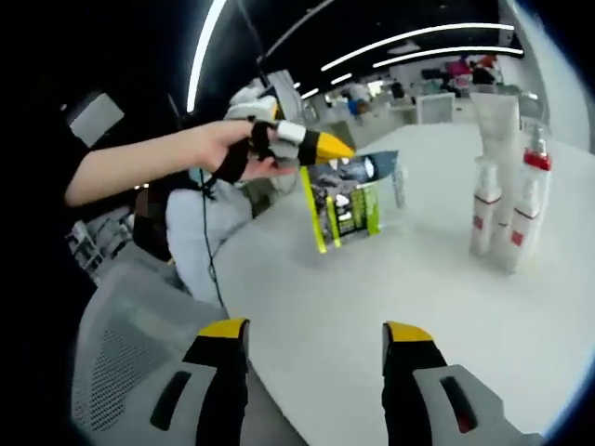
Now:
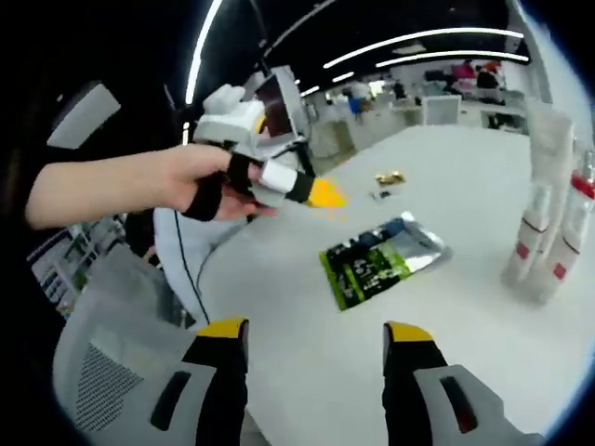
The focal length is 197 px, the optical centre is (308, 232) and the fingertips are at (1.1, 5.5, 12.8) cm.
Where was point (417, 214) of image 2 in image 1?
[408, 201]
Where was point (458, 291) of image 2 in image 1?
[429, 261]
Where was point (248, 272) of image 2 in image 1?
[255, 259]
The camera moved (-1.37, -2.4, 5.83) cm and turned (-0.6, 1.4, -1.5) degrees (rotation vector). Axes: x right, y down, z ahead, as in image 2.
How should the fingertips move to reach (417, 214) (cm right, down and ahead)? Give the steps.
Same point in image 1: (408, 201)
Lens distortion: too large to triangulate
Depth by eye ≈ 28.5 cm
Right of the camera ≈ 17.8 cm
Down from the camera ≈ -2.9 cm
Offset = (right, down, depth) - fingertips = (17.8, -2.9, 28.5) - (1.1, 5.5, 12.8) = (16.7, -8.4, 15.7) cm
Would the fingertips close on that exact spot? no
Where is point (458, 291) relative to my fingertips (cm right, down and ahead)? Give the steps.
Same point in image 1: (429, 261)
Lens distortion: too large to triangulate
Depth by eye ≈ 15.6 cm
Right of the camera ≈ 15.8 cm
Down from the camera ≈ 6.2 cm
Offset = (right, down, depth) - fingertips = (15.8, 6.2, 15.6) - (1.1, 5.5, 12.8) = (14.7, 0.7, 2.8) cm
Would the fingertips close on that exact spot? no
